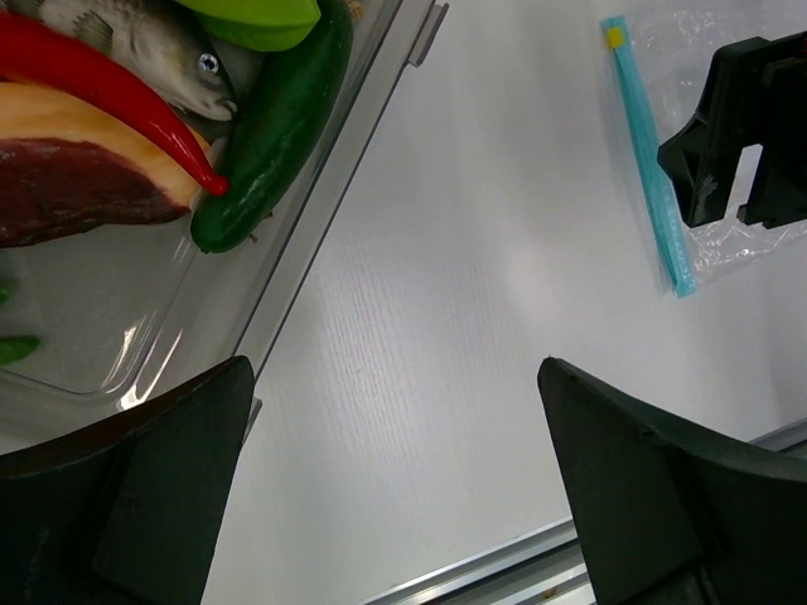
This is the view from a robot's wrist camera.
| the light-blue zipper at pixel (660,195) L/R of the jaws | right |
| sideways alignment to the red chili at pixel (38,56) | left by 17 centimeters |
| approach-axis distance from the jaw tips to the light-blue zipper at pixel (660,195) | 25 centimeters |
